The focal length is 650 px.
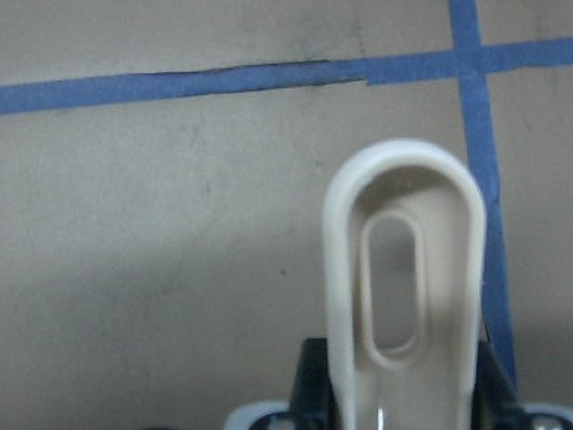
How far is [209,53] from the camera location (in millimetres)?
234

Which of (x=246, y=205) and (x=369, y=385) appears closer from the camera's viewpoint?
(x=369, y=385)

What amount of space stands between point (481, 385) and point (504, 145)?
118 mm

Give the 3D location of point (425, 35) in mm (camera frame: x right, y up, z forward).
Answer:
(50, 64, 227)

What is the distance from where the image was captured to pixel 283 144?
0.755ft

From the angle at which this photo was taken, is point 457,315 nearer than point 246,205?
Yes

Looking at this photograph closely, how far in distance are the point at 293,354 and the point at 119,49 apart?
12.4 cm

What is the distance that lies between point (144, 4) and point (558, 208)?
0.16 meters

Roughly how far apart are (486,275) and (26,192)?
164 mm

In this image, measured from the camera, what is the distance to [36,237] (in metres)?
0.24

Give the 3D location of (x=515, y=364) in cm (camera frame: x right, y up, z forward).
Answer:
(8.0, -5.2, 21.8)

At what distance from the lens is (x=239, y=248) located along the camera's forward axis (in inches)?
9.04

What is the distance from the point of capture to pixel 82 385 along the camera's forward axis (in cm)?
23.3

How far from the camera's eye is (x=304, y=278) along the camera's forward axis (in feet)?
0.74

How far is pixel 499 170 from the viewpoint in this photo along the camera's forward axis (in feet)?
0.73

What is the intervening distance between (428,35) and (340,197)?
0.12m

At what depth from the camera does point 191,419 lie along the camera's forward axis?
228 millimetres

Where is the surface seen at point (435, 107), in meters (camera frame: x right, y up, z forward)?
(0.053, 0.038, 0.226)

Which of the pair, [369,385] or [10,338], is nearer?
[369,385]

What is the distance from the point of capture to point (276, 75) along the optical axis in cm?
23.2

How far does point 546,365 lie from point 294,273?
9.4 cm
